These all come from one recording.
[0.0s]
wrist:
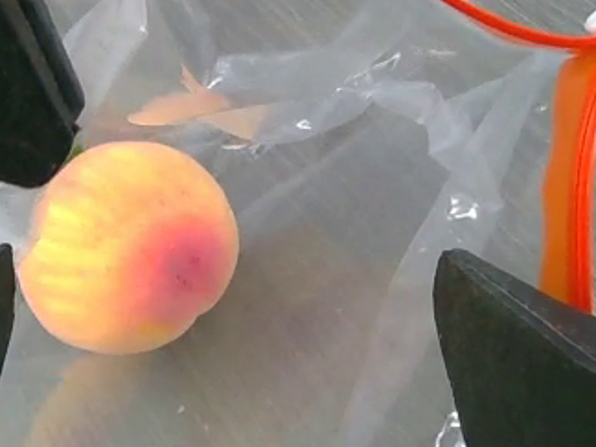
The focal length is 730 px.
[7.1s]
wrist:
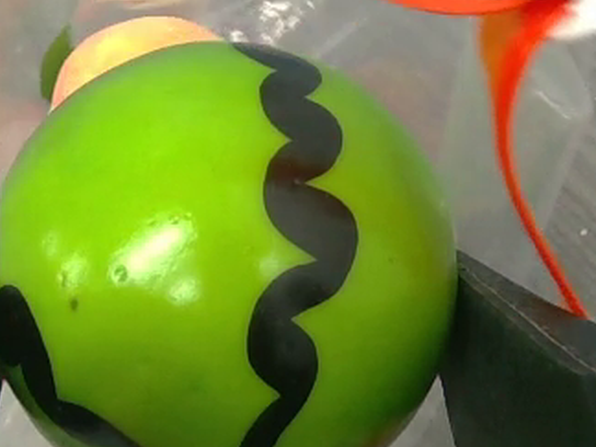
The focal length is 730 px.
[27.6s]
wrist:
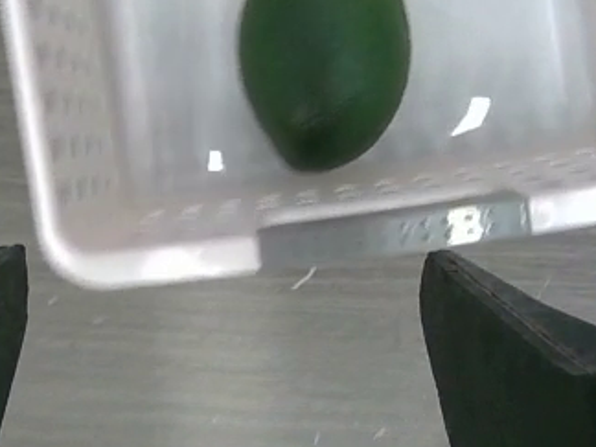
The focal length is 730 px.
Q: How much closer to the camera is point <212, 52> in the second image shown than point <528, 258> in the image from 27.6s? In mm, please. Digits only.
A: 185
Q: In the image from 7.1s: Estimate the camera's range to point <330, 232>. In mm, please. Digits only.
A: 99
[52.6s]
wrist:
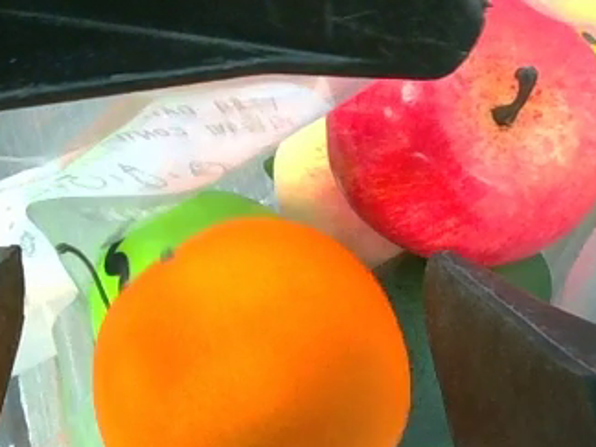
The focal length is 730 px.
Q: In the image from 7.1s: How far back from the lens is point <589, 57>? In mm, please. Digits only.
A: 286
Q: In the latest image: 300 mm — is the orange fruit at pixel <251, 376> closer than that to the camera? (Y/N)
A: Y.
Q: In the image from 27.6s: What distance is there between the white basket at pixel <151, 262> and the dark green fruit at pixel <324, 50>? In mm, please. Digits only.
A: 85
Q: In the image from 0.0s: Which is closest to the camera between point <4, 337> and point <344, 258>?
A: point <4, 337>
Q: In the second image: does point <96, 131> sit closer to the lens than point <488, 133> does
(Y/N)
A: Y.
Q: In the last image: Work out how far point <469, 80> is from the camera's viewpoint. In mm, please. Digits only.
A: 187
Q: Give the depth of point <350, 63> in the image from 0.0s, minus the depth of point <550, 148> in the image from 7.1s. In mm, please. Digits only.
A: 96
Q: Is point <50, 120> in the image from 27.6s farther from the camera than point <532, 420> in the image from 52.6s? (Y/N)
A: Y.
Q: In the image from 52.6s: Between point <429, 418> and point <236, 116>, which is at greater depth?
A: point <429, 418>
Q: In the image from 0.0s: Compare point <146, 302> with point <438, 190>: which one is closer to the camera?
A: point <146, 302>
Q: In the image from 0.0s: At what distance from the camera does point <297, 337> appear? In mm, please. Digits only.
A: 312
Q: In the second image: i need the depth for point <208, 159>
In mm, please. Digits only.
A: 98
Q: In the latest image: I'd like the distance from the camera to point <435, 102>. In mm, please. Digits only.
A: 187
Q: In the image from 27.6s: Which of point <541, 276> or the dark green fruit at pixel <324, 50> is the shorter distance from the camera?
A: dark green fruit at pixel <324, 50>
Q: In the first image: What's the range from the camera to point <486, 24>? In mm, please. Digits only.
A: 368
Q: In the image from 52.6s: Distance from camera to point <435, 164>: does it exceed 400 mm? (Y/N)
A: N.
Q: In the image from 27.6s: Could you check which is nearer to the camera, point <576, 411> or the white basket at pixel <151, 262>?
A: point <576, 411>
